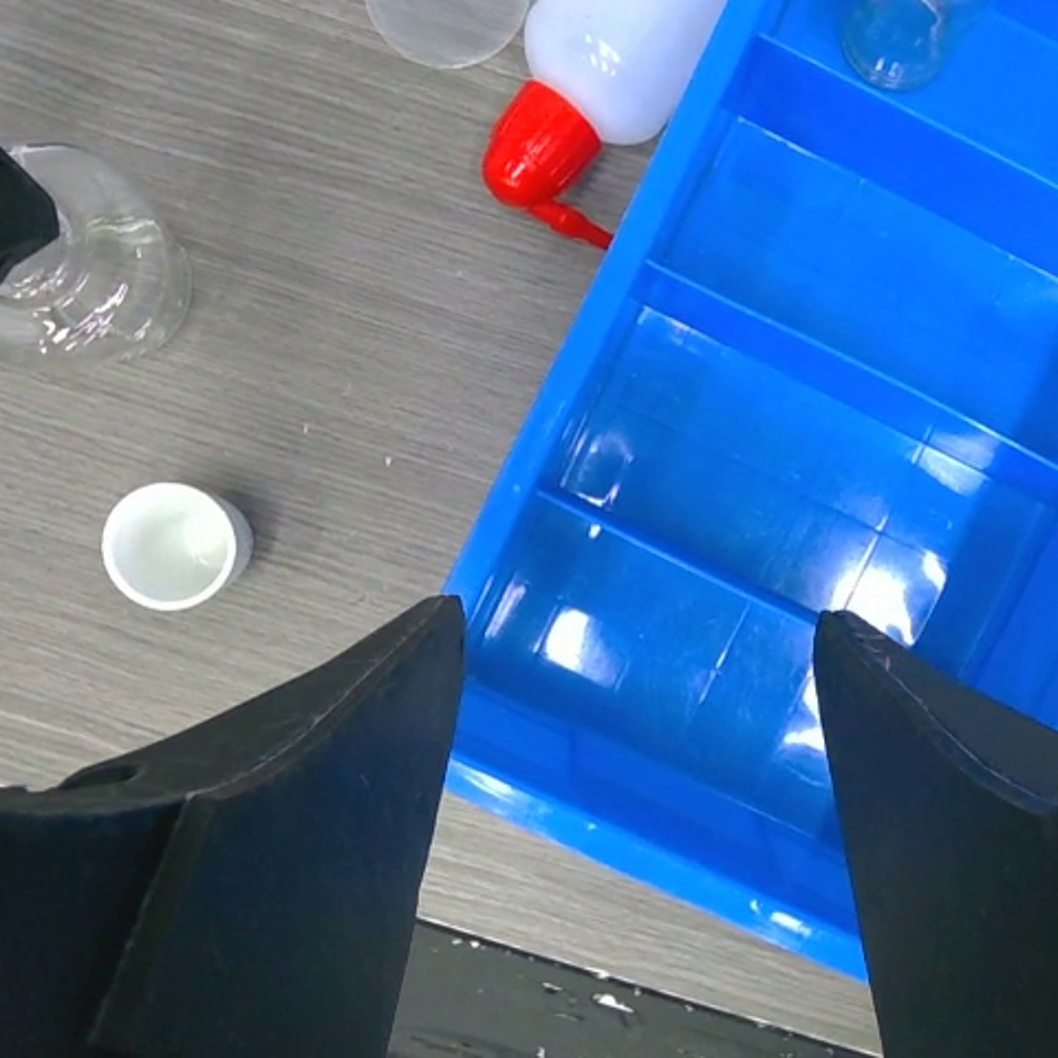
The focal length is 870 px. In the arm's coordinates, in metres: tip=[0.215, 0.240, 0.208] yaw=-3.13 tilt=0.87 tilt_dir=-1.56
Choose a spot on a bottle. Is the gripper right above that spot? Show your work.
Bottle: at (611, 60)
Where the gripper would land: (644, 572)
Offset right in the picture ≈ -0.012 m
Offset up in the picture ≈ 0.173 m
Picture right, in the arm's axes = (cos(yaw), sin(yaw)) = (cos(-3.13), sin(-3.13)) = (-1.000, -0.012)
Picture up, in the arm's axes = (-sin(yaw), cos(yaw)) = (0.012, -1.000)
Move = offset right × picture right + offset up × picture up = -0.012 × (-1.000, -0.012) + 0.173 × (0.012, -1.000) = (0.014, -0.173) m
Goal = tip + move = (0.215, 0.240) + (0.014, -0.173) = (0.229, 0.067) m
Length of the move = √(0.014² + (-0.173)²) = 0.174 m
Lined up (within 0.02 m)? 0.174 ≥ 0.02, so no
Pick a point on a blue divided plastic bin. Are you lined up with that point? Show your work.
Blue divided plastic bin: at (915, 362)
Where the gripper would land: (644, 572)
Offset right in the picture ≈ 0.106 m
Offset up in the picture ≈ 0.083 m
Picture right, in the arm's axes = (cos(yaw), sin(yaw)) = (cos(-3.13), sin(-3.13)) = (-1.000, -0.012)
Picture up, in the arm's axes = (-sin(yaw), cos(yaw)) = (0.012, -1.000)
Move = offset right × picture right + offset up × picture up = 0.106 × (-1.000, -0.012) + 0.083 × (0.012, -1.000) = (-0.105, -0.084) m
Goal = tip + move = (0.215, 0.240) + (-0.105, -0.084) = (0.110, 0.156) m
Length of the move = √((-0.105)² + (-0.084)²) = 0.134 m
Lined up (within 0.02 m)? 0.134 ≥ 0.02, so no
